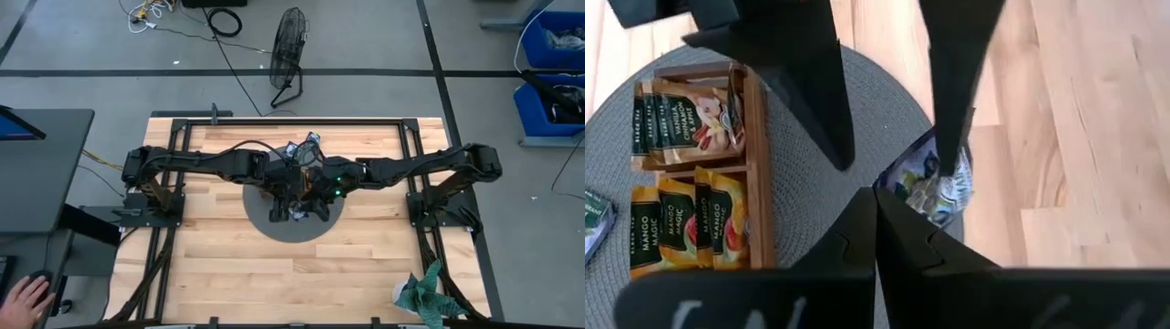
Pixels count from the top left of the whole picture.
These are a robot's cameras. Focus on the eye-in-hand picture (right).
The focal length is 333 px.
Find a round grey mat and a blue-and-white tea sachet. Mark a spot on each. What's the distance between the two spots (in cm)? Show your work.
Round grey mat: pixel (607, 288), depth ~ 28.3 cm
Blue-and-white tea sachet: pixel (929, 179), depth ~ 12.6 cm
Difference across the image ~ 26.1 cm
Depth difference = 28.3 - 12.6 = 15.7 cm
Total distance = sqrt(difference across the image**2 + depth difference**2) = sqrt(26.1**2 + 15.7**2) = 30.5 cm
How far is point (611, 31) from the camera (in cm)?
33.3
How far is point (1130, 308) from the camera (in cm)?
3.5
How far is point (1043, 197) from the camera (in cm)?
29.7
